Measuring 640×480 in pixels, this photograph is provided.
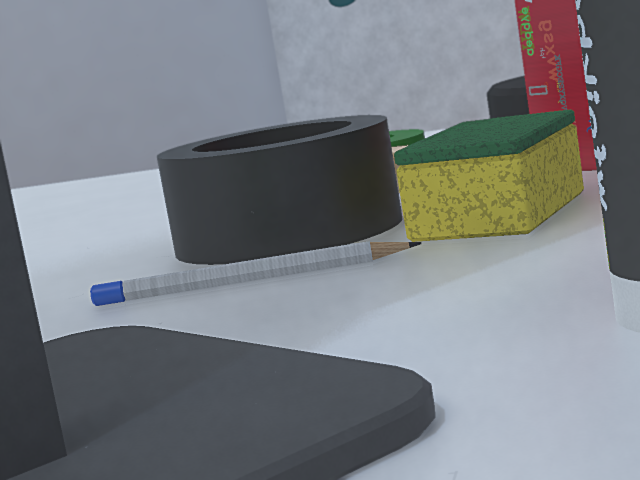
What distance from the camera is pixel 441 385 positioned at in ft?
1.09

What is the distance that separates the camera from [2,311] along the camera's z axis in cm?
28.2

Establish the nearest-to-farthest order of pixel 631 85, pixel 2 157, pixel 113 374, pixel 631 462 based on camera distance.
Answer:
pixel 631 462
pixel 2 157
pixel 631 85
pixel 113 374

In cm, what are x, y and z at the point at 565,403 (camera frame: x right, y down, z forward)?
(5.9, 3.9, 30.3)

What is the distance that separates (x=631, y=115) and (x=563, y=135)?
221mm

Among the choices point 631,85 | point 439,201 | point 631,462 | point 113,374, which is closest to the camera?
point 631,462

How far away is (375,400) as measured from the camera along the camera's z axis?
11.68 inches

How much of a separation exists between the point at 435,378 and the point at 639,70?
98 millimetres

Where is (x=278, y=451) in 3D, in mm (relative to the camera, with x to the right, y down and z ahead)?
(-9, 46, 273)

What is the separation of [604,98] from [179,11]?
395.1 cm

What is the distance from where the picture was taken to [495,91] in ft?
2.62

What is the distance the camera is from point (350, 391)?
12.08 inches

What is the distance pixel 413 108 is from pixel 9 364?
4.25 meters

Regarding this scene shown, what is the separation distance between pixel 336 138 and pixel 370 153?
0.02 m

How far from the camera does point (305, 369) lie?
332 mm

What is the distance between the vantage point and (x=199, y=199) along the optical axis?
550 mm

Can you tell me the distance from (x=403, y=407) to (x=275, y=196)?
0.26m

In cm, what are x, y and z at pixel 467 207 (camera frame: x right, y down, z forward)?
(6.0, -1.3, 51.4)

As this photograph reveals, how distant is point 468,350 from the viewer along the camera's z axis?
14.17 inches

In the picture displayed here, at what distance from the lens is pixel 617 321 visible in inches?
14.29

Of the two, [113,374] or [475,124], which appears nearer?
[113,374]

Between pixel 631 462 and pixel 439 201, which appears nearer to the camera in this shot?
pixel 631 462

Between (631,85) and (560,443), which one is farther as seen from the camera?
(631,85)
